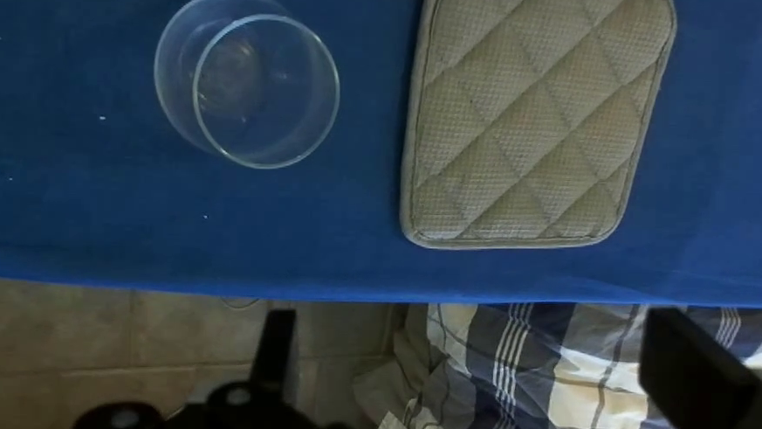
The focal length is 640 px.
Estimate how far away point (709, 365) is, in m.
0.13
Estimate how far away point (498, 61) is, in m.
0.44
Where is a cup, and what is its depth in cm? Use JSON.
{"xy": [264, 93], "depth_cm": 39.7}
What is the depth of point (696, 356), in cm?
13.6
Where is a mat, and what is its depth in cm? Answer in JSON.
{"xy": [541, 110], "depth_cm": 46.8}
